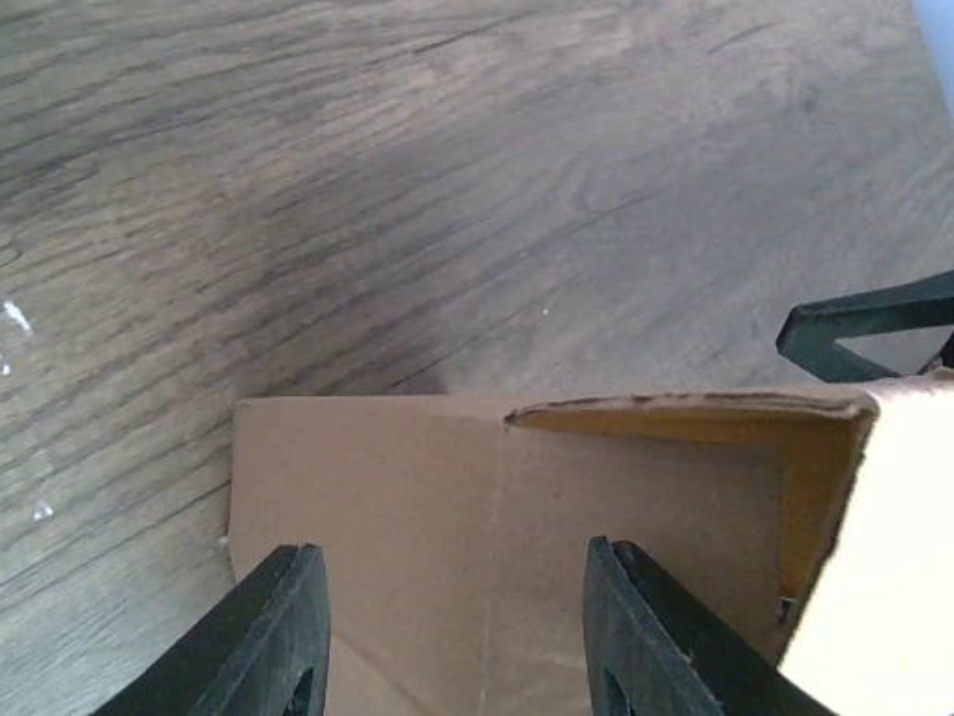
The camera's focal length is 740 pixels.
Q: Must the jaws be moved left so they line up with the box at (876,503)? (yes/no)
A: no
